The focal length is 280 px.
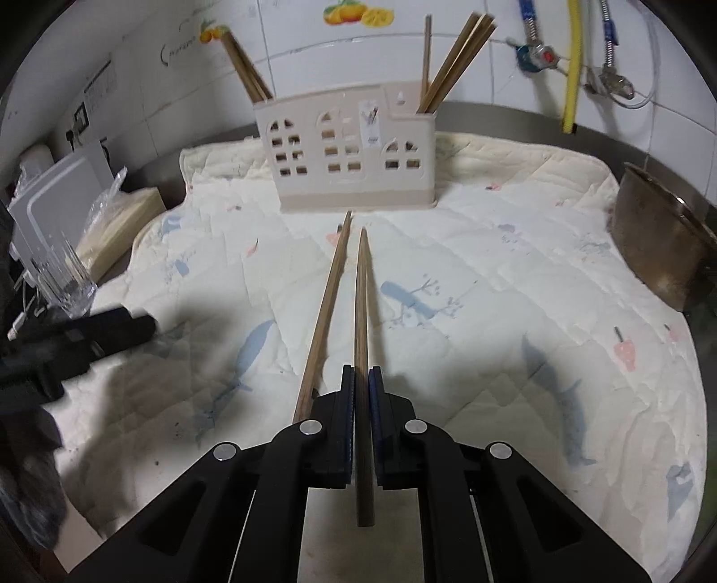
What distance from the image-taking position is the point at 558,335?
0.496ft

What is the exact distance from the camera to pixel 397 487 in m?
0.062

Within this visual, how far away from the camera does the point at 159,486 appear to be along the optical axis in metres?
0.108

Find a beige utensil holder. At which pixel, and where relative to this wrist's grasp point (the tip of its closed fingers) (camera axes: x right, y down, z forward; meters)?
(354, 153), offset (-0.004, -0.191, 0.122)

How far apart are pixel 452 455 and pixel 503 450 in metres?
0.015

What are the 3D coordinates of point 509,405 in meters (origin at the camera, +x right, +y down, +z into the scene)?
(0.083, 0.055, 0.127)

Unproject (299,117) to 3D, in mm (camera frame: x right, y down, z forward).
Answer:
(-59, -189, 228)

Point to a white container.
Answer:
(58,197)

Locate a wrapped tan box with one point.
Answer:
(121, 224)

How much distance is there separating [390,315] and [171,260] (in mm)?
286

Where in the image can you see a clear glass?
(67, 278)

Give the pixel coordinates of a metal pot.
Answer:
(659,242)

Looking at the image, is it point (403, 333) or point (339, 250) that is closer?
point (403, 333)

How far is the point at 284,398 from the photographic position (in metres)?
0.149

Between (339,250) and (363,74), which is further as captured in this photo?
(363,74)

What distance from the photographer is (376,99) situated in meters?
0.205

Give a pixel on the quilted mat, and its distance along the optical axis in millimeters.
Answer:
(493, 278), 197 millimeters

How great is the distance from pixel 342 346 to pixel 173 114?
567 millimetres

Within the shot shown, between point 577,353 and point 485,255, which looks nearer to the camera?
point 577,353

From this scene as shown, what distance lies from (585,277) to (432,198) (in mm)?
183

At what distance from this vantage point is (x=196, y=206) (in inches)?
15.08

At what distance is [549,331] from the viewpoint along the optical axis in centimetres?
15.4

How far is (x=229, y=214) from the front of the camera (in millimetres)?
346
